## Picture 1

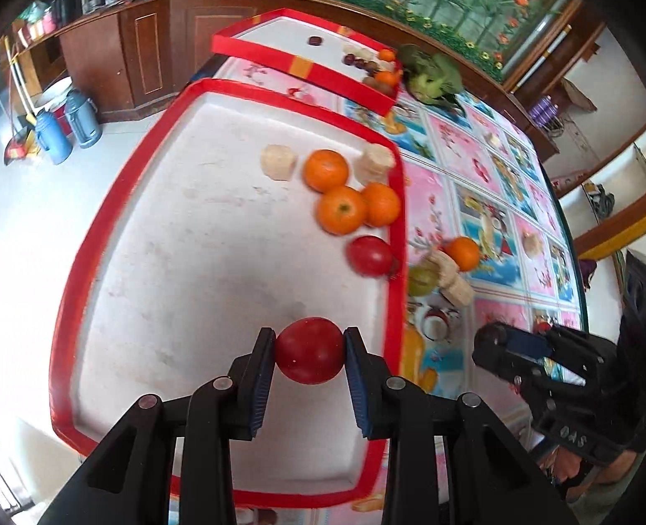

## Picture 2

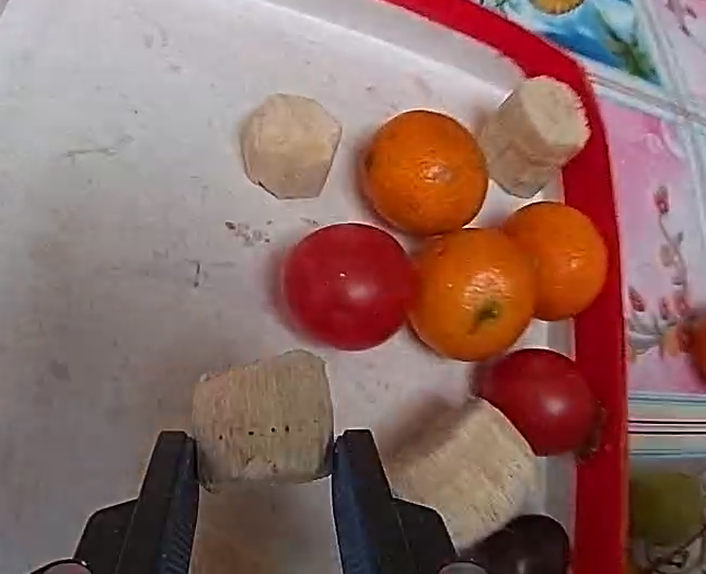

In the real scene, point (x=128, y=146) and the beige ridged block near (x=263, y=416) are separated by 9.8 centimeters, point to point.
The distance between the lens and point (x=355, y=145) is 20.6 centimeters.
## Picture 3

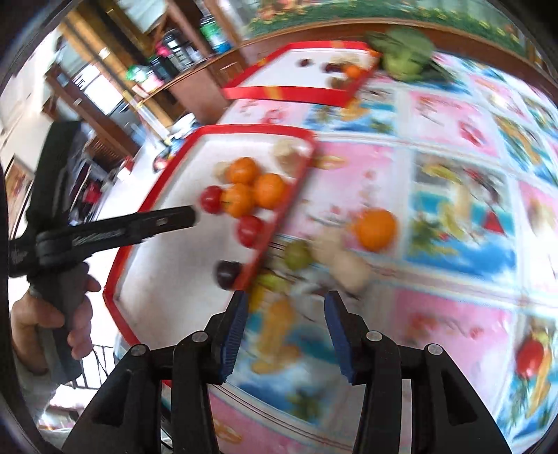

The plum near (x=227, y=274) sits 17.9 centimeters from the camera.
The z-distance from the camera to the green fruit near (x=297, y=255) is 16.5 centimeters.
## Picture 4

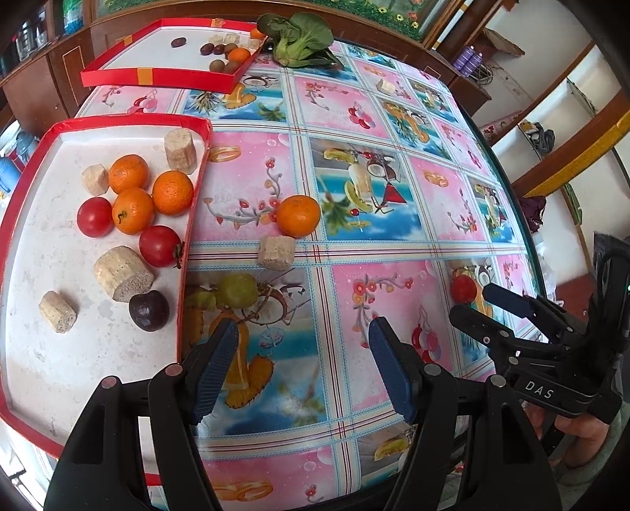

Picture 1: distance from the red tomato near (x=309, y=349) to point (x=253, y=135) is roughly 18.8 centimeters
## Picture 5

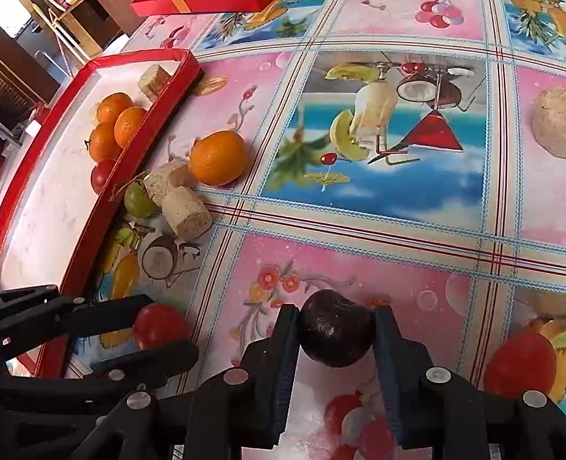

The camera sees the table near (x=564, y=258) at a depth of 11.6 centimeters.
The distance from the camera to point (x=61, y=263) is 24.2 centimeters.
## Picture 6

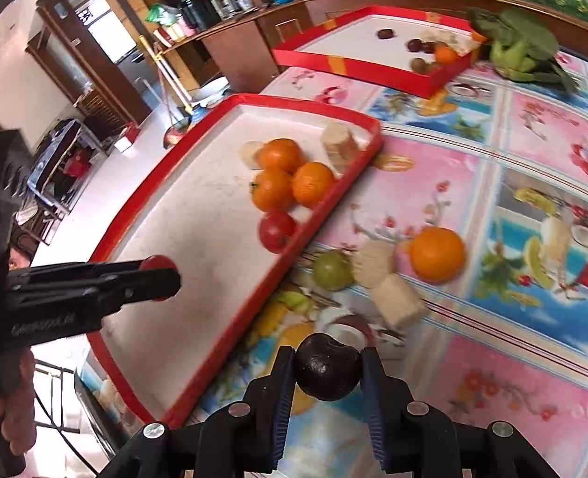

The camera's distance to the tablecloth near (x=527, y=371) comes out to 11.3 centimeters.
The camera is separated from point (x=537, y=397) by 10.2 centimeters.
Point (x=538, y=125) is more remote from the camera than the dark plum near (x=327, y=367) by 9.9 centimeters.
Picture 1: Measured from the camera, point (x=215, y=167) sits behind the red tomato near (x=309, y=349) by 7.5 centimeters.
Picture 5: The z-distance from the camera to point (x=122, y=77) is 31.8 centimeters.
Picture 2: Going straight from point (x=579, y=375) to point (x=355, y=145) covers 9.7 centimeters.
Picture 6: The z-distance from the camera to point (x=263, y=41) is 118.1 centimeters.
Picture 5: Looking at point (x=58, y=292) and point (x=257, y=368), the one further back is point (x=58, y=292).
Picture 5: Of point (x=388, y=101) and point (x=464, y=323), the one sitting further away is point (x=388, y=101).
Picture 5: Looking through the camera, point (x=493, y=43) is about 17.3 centimeters away.
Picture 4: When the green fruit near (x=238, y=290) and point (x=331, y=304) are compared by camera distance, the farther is point (x=331, y=304).
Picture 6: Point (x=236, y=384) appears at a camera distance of 17.7 centimeters.
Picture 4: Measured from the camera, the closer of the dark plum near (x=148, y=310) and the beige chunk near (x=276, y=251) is the dark plum.
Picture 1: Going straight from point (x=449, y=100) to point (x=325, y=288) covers 42.1 centimeters.
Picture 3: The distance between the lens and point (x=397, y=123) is 21.2 centimeters.
